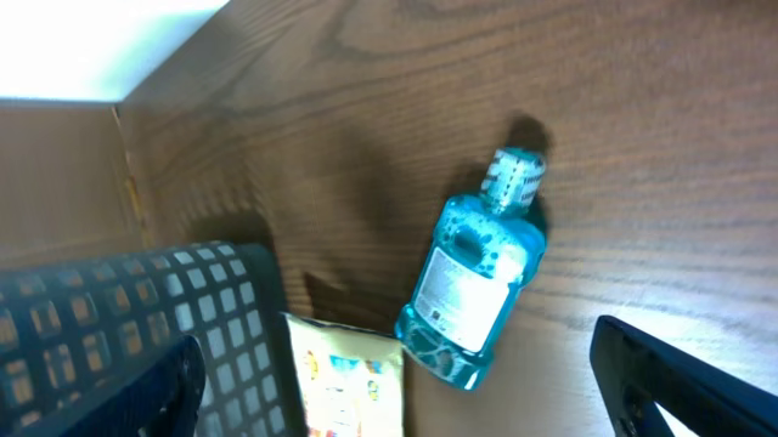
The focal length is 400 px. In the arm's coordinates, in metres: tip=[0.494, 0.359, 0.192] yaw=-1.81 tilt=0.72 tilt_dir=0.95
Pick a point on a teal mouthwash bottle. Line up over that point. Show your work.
Teal mouthwash bottle: at (488, 249)
Going straight down, the gripper lands at: (586, 231)
Gap right in the picture ≈ -0.047 m
Gap up in the picture ≈ -0.013 m
Picture right, in the arm's axes = (cos(yaw), sin(yaw)) = (cos(-1.81), sin(-1.81)) = (-0.237, -0.972)
Picture up, in the arm's axes = (-sin(yaw), cos(yaw)) = (0.972, -0.237)
Move = gap right · picture right + gap up · picture up = -0.047 · (-0.237, -0.972) + (-0.013) · (0.972, -0.237) = (-0.001, 0.049) m
New position = tip + move = (0.494, 0.359) + (-0.001, 0.049) = (0.493, 0.408) m
Length of the move = √((-0.001)² + 0.049²) = 0.049 m
Already lined up (within 0.02 m)? 0.049 ≥ 0.02, so no
